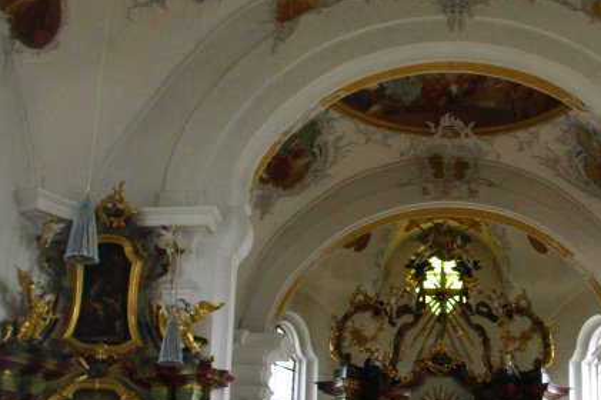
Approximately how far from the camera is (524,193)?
21080 mm

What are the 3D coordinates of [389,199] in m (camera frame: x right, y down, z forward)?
(1.53, -0.02, 21.54)

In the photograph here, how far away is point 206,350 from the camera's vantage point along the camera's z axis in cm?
1499

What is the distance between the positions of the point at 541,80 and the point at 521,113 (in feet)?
11.0

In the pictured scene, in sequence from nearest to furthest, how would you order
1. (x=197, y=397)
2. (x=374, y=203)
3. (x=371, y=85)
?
1. (x=197, y=397)
2. (x=371, y=85)
3. (x=374, y=203)

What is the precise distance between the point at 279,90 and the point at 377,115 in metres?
3.92

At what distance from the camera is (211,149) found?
52.4 feet

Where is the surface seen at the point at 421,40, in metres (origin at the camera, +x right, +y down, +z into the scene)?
(1.60, -2.09, 16.42)

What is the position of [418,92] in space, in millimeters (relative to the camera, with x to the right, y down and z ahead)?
(1862, -1693, 19559)

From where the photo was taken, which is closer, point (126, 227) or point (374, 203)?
point (126, 227)

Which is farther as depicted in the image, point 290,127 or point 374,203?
point 374,203

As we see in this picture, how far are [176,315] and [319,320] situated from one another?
34.2 ft

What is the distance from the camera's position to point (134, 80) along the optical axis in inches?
630

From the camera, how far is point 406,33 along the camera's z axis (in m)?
16.5

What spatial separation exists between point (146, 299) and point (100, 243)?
853 millimetres

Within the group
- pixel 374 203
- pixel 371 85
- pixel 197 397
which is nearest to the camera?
pixel 197 397

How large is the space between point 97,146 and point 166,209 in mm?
1233

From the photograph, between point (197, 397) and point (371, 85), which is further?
point (371, 85)

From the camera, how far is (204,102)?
16.2 metres

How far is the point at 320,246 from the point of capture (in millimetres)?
21260

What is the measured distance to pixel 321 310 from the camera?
24618 millimetres

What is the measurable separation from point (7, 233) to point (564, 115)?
8.78 meters

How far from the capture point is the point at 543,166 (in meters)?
20.6
